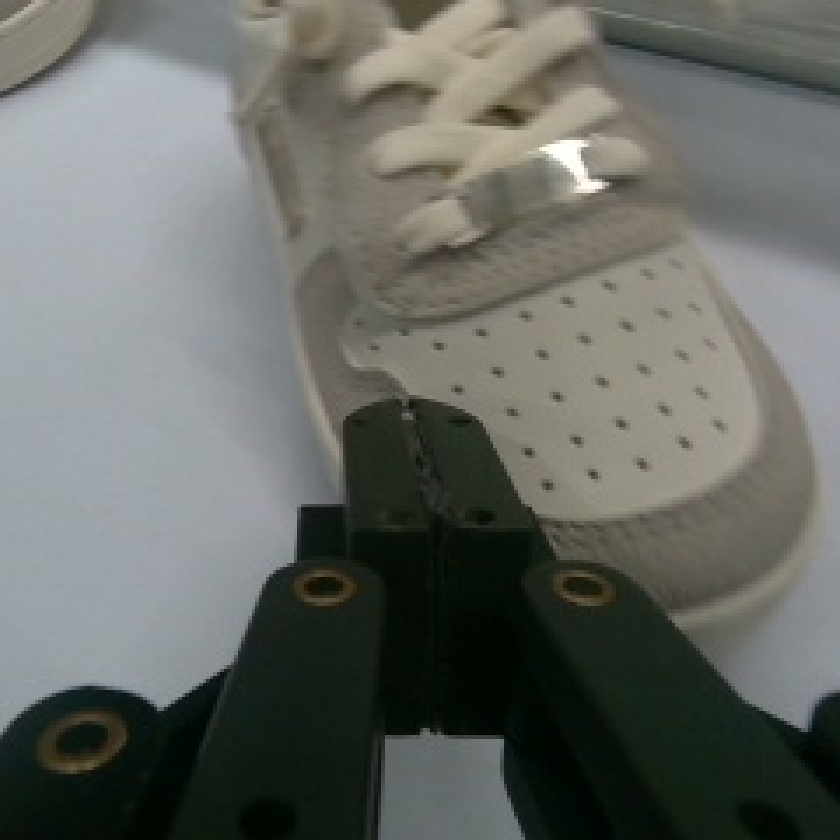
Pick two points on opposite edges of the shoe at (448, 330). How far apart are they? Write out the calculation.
Real size: about 7.2 cm
Opposite edges: (313, 400), (680, 210)
Apparent size = sqrt((680 - 313)^2 + (400 - 210)^2) = 413 px
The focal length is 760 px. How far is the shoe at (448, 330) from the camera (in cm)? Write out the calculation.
Distance from the camera = focal length * real size / apparent size = 760 * 7.2 / 413 = 13.2 cm
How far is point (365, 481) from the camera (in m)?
0.086
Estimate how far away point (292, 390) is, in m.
0.162
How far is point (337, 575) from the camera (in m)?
0.073
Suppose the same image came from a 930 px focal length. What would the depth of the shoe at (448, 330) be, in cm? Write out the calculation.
Distance from the camera = focal length * real size / apparent size = 930 * 7.2 / 413 = 16.2 cm
